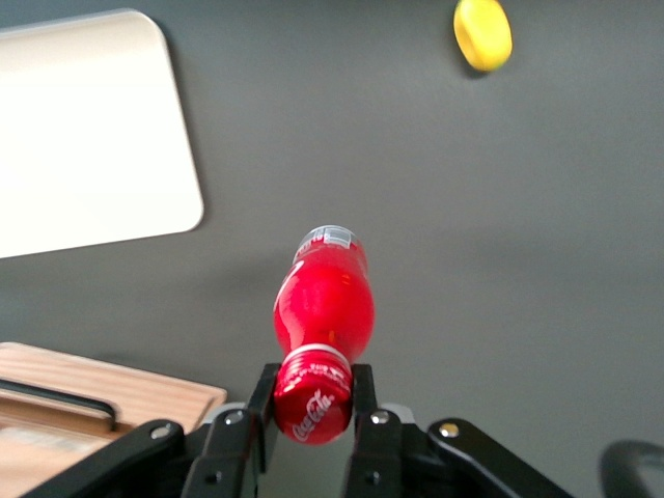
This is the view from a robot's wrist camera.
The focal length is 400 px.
Which sits in front relative to the camera, pixel (129, 371) or the coke bottle at (323, 307)?
the coke bottle at (323, 307)
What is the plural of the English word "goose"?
Geese
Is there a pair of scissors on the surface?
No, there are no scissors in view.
In three-dimensional space, how far apart are the coke bottle at (323, 307) and pixel (599, 336) in centimetres?
55.2 cm
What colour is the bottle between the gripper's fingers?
The bottle is red.
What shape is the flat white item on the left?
Rectangular with rounded corners
